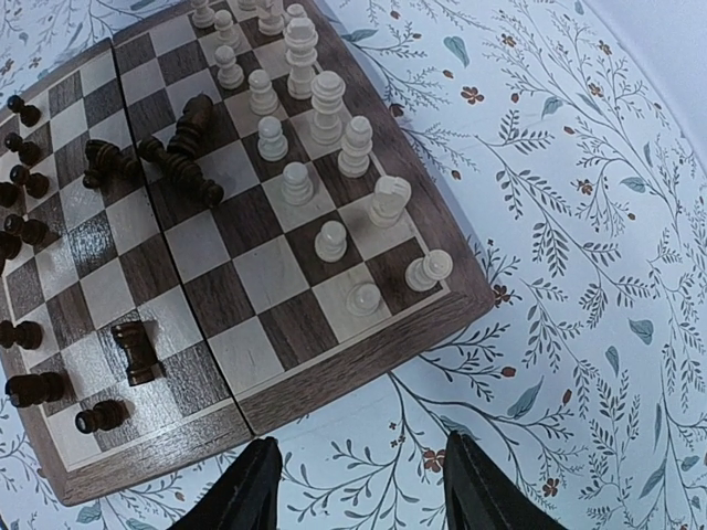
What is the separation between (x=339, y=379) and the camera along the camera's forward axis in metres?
0.175

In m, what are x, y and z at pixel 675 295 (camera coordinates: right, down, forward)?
(0.264, 0.027, 0.232)

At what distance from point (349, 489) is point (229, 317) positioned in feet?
0.389

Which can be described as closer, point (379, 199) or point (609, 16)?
point (379, 199)

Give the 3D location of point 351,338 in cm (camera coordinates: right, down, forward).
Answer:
(-0.2, 3.7, 18.0)

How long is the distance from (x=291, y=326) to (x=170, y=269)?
69mm

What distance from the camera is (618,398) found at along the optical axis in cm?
21.2

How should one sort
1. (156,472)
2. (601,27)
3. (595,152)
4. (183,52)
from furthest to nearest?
1. (601,27)
2. (595,152)
3. (183,52)
4. (156,472)

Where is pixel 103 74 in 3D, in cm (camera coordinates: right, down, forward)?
(-17.2, -12.8, 19.5)

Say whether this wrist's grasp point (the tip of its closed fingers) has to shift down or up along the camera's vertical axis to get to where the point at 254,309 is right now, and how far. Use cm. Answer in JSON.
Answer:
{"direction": "up", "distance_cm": 2.9}

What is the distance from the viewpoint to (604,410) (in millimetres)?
209

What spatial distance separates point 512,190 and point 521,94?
0.086 m

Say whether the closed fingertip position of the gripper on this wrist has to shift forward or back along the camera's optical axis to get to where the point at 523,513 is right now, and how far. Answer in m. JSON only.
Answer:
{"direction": "back", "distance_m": 0.038}

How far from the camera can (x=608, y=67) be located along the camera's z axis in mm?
271

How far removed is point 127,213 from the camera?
0.180 m

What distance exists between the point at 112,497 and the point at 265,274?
0.588 ft

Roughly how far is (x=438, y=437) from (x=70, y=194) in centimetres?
26.2

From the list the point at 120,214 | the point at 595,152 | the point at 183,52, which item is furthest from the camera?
the point at 595,152

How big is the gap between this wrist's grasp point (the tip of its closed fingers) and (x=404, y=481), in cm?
12.6

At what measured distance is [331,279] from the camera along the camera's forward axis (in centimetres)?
18.4

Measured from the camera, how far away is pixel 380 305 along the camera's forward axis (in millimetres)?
184

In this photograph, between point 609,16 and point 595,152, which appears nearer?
point 595,152

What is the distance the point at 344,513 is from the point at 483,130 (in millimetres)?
260

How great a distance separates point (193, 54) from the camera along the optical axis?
20.3 cm

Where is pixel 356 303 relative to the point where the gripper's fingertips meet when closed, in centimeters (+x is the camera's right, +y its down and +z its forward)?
(-0.1, -3.3, 8.5)

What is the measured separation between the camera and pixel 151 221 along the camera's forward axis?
0.593ft
